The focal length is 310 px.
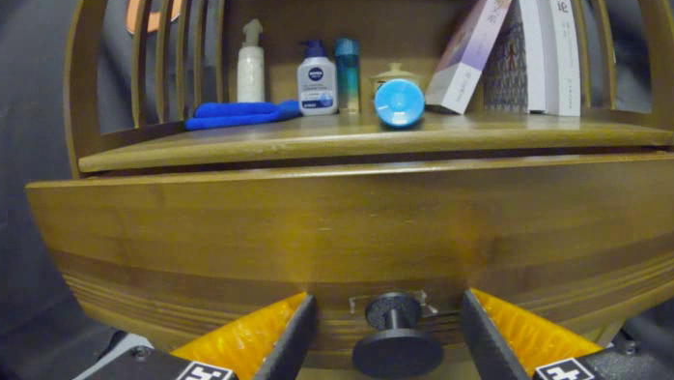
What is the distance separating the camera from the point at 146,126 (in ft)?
1.008

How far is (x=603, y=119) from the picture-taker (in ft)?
0.786

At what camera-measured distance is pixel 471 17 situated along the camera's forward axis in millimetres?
328

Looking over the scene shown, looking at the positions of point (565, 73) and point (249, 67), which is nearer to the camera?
point (565, 73)

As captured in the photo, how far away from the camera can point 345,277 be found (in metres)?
0.143

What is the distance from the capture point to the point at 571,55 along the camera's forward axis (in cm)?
26.6

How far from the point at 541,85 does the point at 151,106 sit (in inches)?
19.27

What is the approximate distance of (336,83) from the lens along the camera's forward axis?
1.547 feet

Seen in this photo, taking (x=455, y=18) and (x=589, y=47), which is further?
(x=455, y=18)

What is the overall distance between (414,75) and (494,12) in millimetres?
165

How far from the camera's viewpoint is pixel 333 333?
15.6 cm

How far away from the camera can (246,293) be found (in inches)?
6.02

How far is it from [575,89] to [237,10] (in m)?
0.571

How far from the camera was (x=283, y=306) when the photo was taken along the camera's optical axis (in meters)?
0.136

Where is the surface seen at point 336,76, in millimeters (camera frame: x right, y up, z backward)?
(-6, 208, -474)

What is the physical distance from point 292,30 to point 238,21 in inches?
4.36

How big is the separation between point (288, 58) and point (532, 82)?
0.392m

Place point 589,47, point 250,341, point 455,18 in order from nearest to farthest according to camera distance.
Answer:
point 250,341 < point 589,47 < point 455,18

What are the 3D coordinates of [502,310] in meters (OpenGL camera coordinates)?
(0.070, -0.063, -0.113)

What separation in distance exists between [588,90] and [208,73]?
0.561 meters

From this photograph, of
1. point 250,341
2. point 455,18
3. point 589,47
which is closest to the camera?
point 250,341

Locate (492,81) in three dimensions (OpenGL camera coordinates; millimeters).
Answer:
(248, 202, -429)

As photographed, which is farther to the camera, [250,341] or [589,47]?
[589,47]
